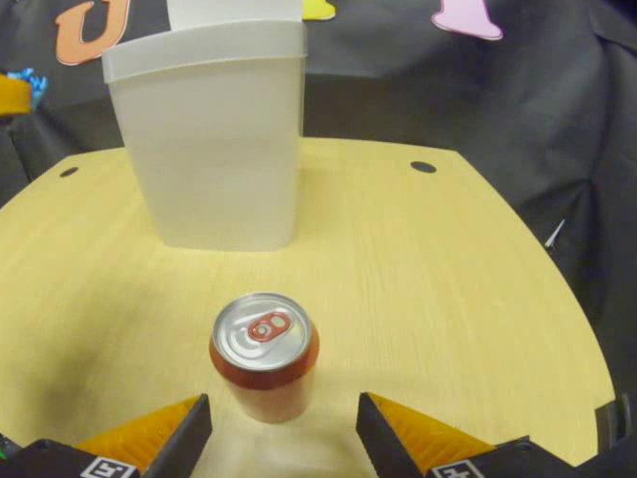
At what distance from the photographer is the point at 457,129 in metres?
0.631

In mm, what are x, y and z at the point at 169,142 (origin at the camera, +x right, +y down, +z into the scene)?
(-138, -108, 252)

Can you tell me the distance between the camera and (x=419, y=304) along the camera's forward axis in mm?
293

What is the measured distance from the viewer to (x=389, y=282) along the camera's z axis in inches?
12.47

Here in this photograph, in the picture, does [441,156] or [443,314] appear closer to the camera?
[443,314]

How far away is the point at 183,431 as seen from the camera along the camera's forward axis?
0.090m

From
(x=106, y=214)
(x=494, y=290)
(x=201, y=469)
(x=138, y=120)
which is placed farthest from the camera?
(x=106, y=214)

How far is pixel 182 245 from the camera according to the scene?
34.1 centimetres

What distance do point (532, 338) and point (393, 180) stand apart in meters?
0.360

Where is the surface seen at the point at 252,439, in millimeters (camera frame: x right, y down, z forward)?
(-45, 165, 174)

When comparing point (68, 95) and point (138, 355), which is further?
point (68, 95)

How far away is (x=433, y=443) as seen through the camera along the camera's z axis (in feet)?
0.276

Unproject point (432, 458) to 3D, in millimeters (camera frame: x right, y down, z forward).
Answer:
(43, 83, 73)

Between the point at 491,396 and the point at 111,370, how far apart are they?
1.135 feet

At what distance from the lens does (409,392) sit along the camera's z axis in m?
0.214

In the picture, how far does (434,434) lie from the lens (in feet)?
0.298

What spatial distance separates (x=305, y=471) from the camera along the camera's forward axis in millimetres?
155

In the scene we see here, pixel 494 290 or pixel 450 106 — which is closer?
pixel 494 290

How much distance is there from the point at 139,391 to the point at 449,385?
266 millimetres

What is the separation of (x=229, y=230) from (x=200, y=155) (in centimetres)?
10.2

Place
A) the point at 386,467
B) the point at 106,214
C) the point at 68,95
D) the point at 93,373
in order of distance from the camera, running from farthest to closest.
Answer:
the point at 68,95 > the point at 106,214 > the point at 93,373 > the point at 386,467

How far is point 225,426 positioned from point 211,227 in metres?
0.232

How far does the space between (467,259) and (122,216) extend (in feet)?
1.609
